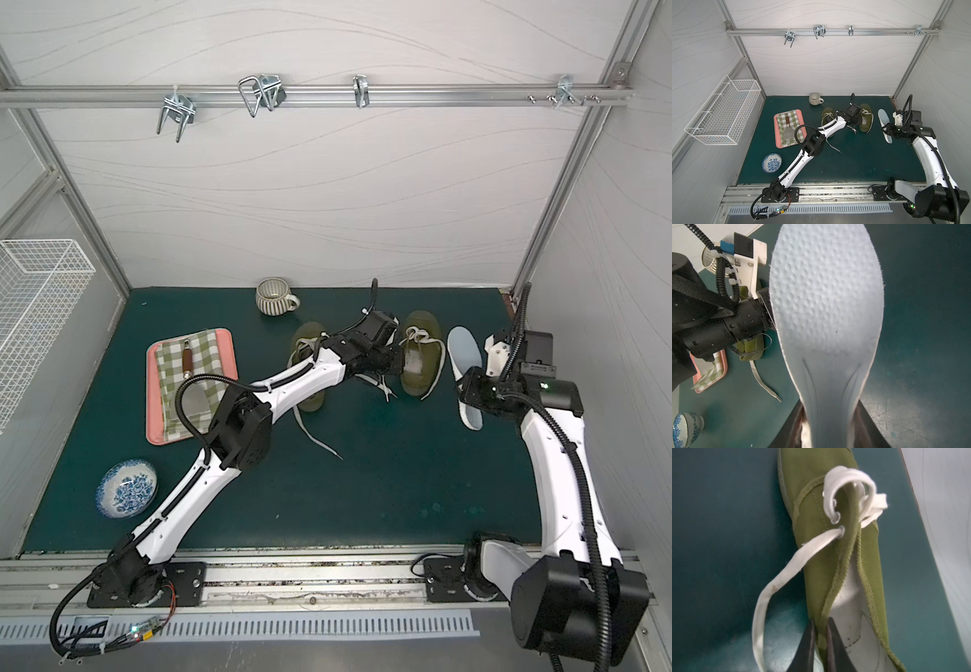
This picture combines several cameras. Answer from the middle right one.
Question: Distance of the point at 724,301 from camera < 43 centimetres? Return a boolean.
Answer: True

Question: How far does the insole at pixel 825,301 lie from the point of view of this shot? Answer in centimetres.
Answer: 7.6 centimetres or so.

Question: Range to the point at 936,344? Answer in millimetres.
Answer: About 222 millimetres.

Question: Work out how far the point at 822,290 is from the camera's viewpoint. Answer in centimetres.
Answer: Somewhere near 7.5 centimetres.

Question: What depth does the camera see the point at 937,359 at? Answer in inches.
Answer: That's 8.7 inches.

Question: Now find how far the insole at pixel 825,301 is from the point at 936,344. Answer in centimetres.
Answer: ~25.4 centimetres

